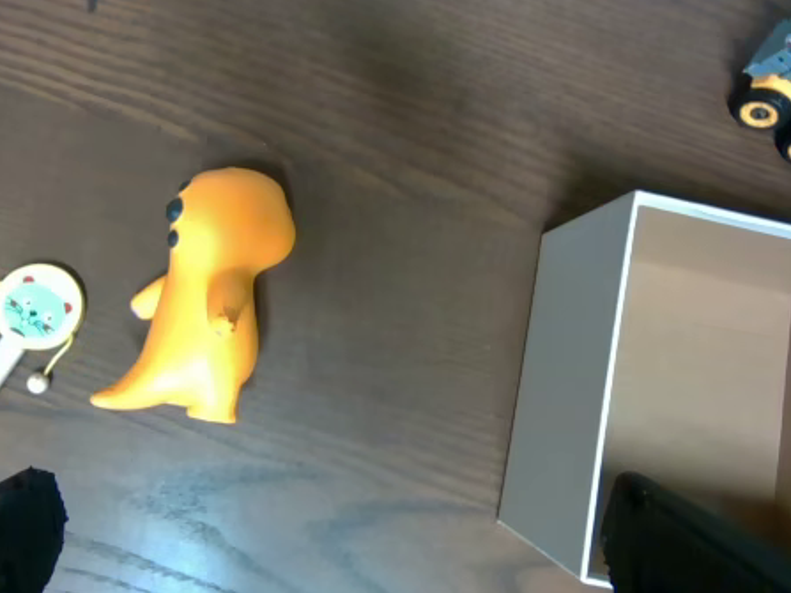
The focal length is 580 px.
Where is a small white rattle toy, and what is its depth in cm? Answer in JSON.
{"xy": [16, 328], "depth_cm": 33.0}
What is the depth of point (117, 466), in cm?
33.8
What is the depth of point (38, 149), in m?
0.352
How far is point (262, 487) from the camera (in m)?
0.344
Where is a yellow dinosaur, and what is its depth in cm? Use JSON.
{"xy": [204, 308], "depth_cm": 28.8}
